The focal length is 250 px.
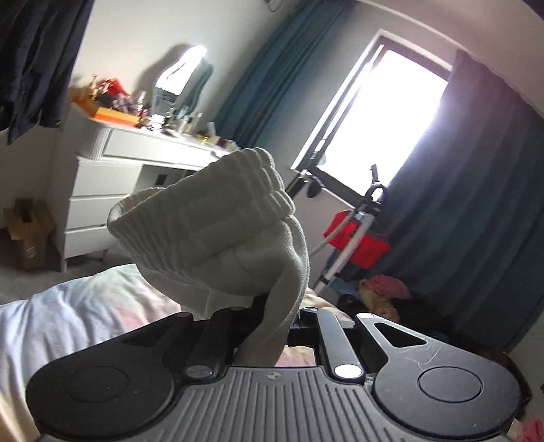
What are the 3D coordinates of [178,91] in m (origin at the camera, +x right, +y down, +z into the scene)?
(-0.780, -1.193, 1.731)

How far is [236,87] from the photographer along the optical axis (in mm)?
2216

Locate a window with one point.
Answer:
(384, 119)

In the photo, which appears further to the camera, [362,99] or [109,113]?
[362,99]

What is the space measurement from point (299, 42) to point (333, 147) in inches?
46.67

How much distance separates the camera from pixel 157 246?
97mm

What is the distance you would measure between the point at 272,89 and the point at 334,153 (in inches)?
33.54

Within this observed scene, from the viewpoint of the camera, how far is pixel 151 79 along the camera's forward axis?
4.842ft

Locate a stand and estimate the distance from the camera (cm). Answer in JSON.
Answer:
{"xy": [357, 241], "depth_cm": 129.3}

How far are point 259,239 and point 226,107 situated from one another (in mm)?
2551

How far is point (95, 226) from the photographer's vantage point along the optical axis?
1.09 metres

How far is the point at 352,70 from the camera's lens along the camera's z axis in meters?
1.85

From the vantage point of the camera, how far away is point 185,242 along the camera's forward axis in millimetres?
96

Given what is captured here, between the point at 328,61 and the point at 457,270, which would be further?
the point at 328,61

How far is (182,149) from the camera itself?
1394mm

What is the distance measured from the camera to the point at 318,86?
2015mm

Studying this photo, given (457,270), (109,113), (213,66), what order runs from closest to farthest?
1. (109,113)
2. (457,270)
3. (213,66)

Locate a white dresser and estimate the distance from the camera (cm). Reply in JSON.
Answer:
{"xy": [112, 184], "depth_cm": 106.6}

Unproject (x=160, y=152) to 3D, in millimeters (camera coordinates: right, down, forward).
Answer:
(-623, -465, 1247)

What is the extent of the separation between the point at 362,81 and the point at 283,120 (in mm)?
839
